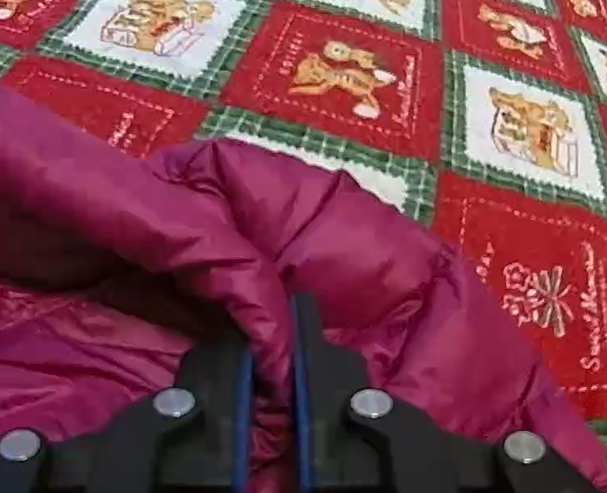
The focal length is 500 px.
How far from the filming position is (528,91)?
24.0cm

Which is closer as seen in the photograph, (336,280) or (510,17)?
(336,280)

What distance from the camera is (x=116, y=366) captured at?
11.6 cm

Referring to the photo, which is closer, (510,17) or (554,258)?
(554,258)

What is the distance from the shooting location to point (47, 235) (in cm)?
11.9

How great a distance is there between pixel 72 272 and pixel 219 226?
0.046 meters

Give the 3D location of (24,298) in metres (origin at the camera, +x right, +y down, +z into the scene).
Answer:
(-0.078, 0.017, 0.126)

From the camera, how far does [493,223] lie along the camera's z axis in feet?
0.608

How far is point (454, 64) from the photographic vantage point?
243mm

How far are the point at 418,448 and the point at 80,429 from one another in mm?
75

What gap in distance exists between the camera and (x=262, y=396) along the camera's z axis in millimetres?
106

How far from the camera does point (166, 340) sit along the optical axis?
12.2cm

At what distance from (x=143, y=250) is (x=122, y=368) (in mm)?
31

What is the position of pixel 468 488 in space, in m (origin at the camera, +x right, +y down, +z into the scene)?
(0.026, 0.038, 0.069)

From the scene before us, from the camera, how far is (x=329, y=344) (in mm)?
99

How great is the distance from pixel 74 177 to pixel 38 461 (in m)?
0.069

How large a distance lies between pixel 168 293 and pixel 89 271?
2.3cm

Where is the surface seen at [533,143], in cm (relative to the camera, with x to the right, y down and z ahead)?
(11.0, -4.6, 21.6)

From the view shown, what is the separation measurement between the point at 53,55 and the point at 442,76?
191 millimetres

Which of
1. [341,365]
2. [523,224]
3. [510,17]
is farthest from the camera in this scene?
[510,17]

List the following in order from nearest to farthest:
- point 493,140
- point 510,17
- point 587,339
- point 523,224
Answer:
point 587,339, point 523,224, point 493,140, point 510,17

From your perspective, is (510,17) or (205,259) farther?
(510,17)

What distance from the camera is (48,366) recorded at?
0.371 ft
